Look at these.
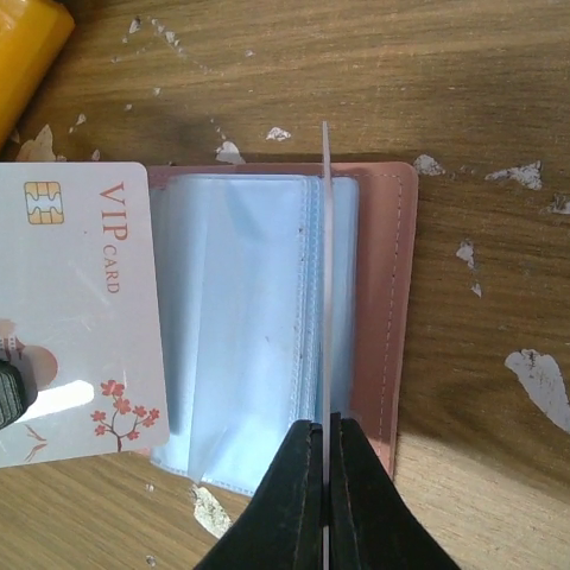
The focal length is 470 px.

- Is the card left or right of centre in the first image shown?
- Left
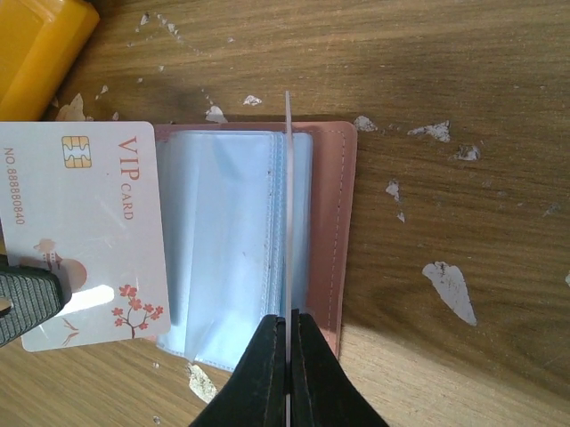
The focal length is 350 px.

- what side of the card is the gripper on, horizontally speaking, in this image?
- Right
